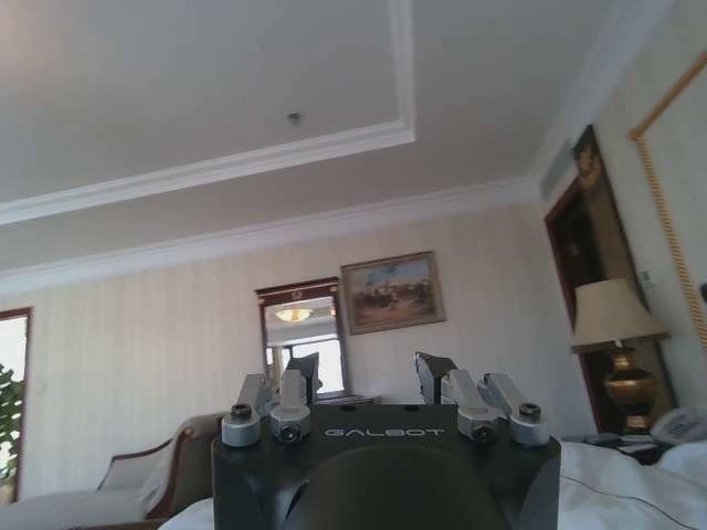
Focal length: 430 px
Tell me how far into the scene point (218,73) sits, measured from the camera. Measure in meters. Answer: approx. 2.206 meters
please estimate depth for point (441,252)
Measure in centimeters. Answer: approx. 363.3 centimeters
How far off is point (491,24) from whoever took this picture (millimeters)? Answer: approx. 1964 millimeters
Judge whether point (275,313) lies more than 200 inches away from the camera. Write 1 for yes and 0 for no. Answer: 0
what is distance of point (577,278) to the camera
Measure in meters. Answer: approx. 3.248 meters
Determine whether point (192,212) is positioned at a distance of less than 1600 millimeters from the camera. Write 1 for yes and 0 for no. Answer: 0
